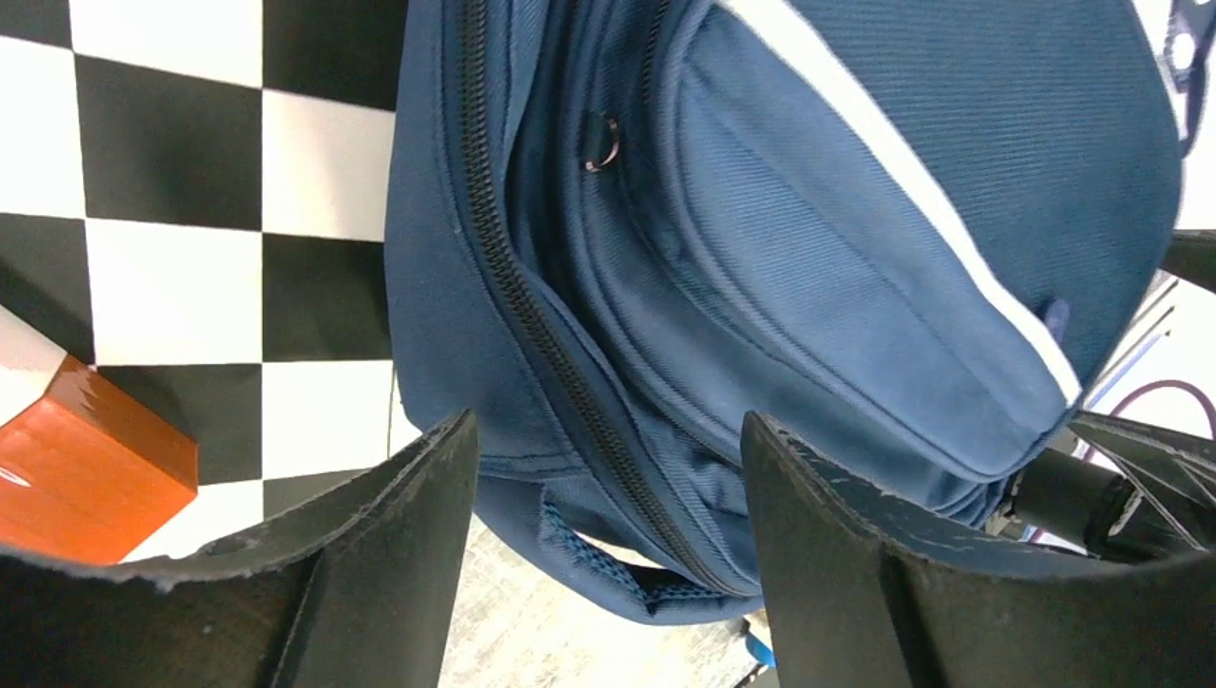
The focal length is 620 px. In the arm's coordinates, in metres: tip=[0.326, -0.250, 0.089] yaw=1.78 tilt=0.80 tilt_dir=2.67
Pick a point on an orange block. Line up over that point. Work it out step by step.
Orange block: pixel (99, 465)
Where the gripper would land: (609, 423)
Error right in the image ≈ -0.103 m
Error up in the image ≈ -0.003 m
Image right, in the arm's axes = (cos(yaw), sin(yaw)) = (cos(1.78), sin(1.78)) = (-0.208, 0.978)
Image up, in the arm's axes = (-sin(yaw), cos(yaw)) = (-0.978, -0.208)
Move = error right × image right + error up × image up = -0.103 × (-0.208, 0.978) + (-0.003) × (-0.978, -0.208) = (0.024, -0.100) m
New position = tip + move = (0.326, -0.250) + (0.024, -0.100) = (0.350, -0.350) m
Distance to move = √(0.024² + (-0.100)²) = 0.103 m
Already lined up (within 0.02 m)? 0.103 ≥ 0.02, so no
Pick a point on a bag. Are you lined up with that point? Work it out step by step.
Bag: pixel (787, 208)
Where the gripper would land: (609, 423)
Error right in the image ≈ 0.043 m
Error up in the image ≈ 0.050 m
Image right, in the arm's axes = (cos(yaw), sin(yaw)) = (cos(1.78), sin(1.78)) = (-0.208, 0.978)
Image up, in the arm's axes = (-sin(yaw), cos(yaw)) = (-0.978, -0.208)
Move = error right × image right + error up × image up = 0.043 × (-0.208, 0.978) + 0.050 × (-0.978, -0.208) = (-0.058, 0.032) m
New position = tip + move = (0.326, -0.250) + (-0.058, 0.032) = (0.268, -0.218) m
Distance to move = √((-0.058)² + 0.032²) = 0.066 m
Lined up (within 0.02 m)? 0.066 ≥ 0.02, so no
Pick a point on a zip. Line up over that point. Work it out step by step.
Zip: pixel (475, 129)
Where the gripper would land: (609, 423)
Error right in the image ≈ -0.026 m
Error up in the image ≈ 0.067 m
Image right, in the arm's axes = (cos(yaw), sin(yaw)) = (cos(1.78), sin(1.78)) = (-0.208, 0.978)
Image up, in the arm's axes = (-sin(yaw), cos(yaw)) = (-0.978, -0.208)
Move = error right × image right + error up × image up = -0.026 × (-0.208, 0.978) + 0.067 × (-0.978, -0.208) = (-0.060, -0.039) m
New position = tip + move = (0.326, -0.250) + (-0.060, -0.039) = (0.266, -0.289) m
Distance to move = √((-0.060)² + (-0.039)²) = 0.072 m
Already lined up (within 0.02 m)? 0.072 ≥ 0.02, so no
